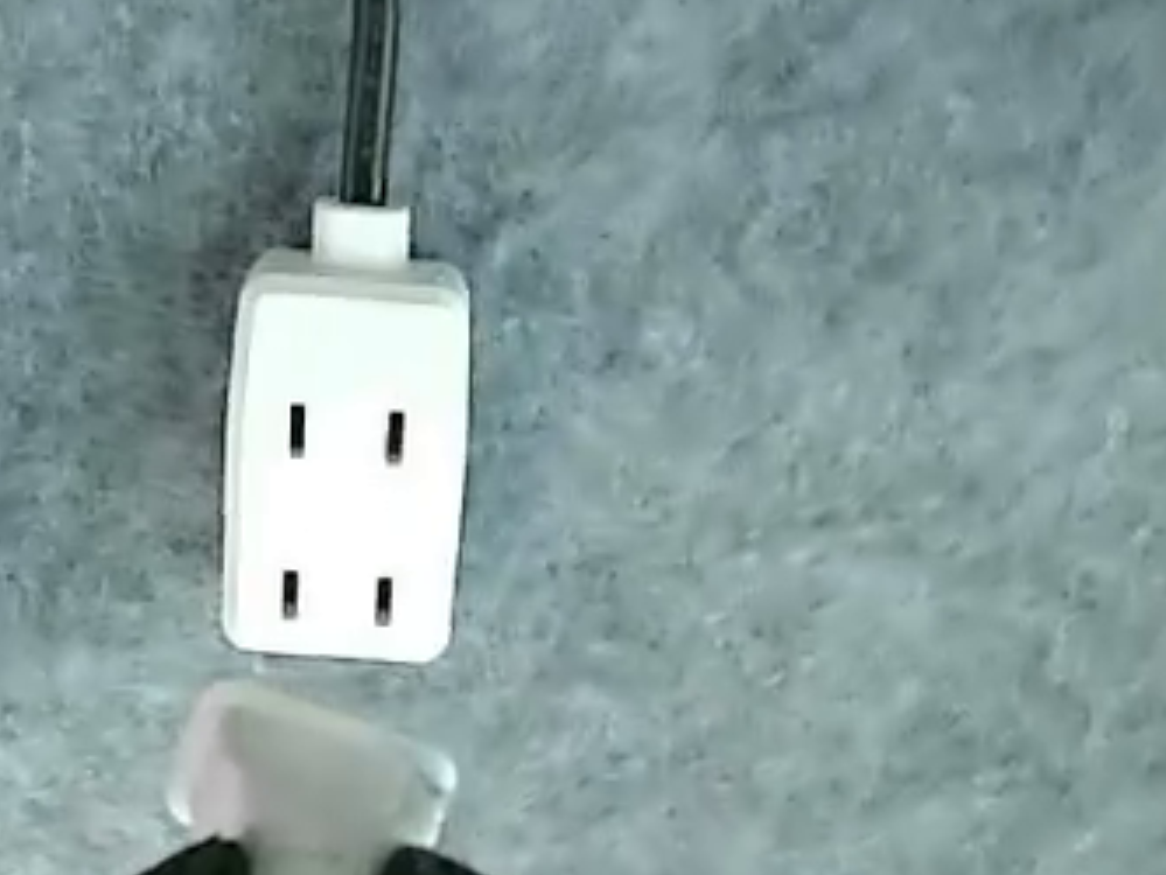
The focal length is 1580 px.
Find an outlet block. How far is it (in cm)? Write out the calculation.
Location: (344, 460)
Edges: (337, 657), (355, 209)
Size in the image = sqrt((355 - 337)**2 + (657 - 209)**2) = 448 px
Physical size ~ 5.7 cm
Distance from the camera = focal length * physical size / size in the image = 1580 * 5.7 / 448 = 20.1 cm
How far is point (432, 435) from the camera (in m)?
0.20
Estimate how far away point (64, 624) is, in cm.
23.2
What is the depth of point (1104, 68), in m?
0.22
